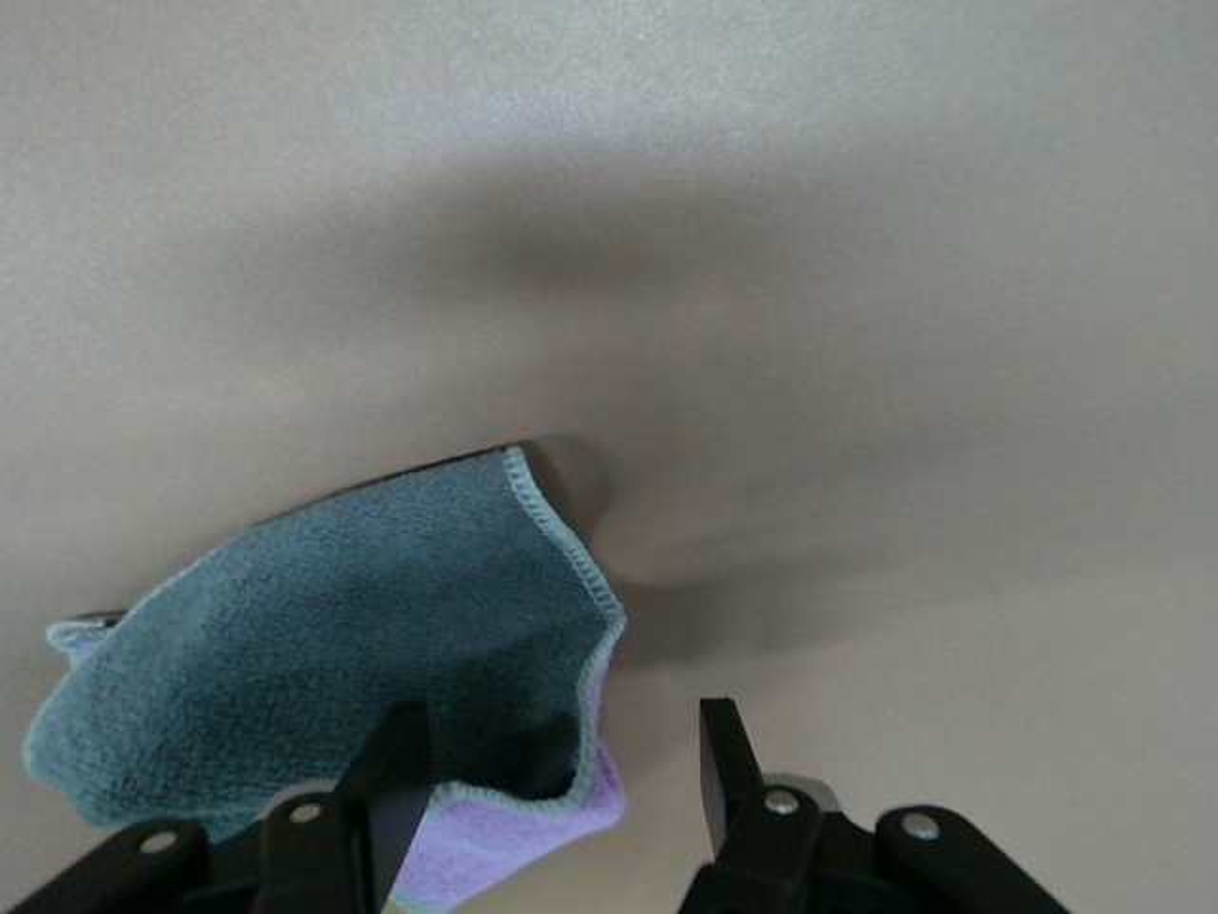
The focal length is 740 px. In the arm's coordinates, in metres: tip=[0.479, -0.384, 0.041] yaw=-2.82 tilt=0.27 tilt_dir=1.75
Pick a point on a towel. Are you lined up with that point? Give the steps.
Towel: pixel (432, 585)
Spot straight below the gripper: (573, 664)
Offset right in the image ≈ -0.036 m
Offset up in the image ≈ 0.018 m
Image right, in the arm's axes = (cos(yaw), sin(yaw)) = (cos(-2.82), sin(-2.82)) = (-0.949, -0.316)
Image up, in the arm's axes = (-sin(yaw), cos(yaw)) = (0.316, -0.949)
Move = offset right · image right + offset up · image up = -0.036 · (-0.949, -0.316) + 0.018 · (0.316, -0.949) = (0.040, -0.006) m
Goal = tip + move = (0.479, -0.384) + (0.040, -0.006) = (0.519, -0.390) m
Distance to move = √(0.040² + (-0.006)²) = 0.040 m
Lined up (within 0.02 m)? 0.040 ≥ 0.02, so no
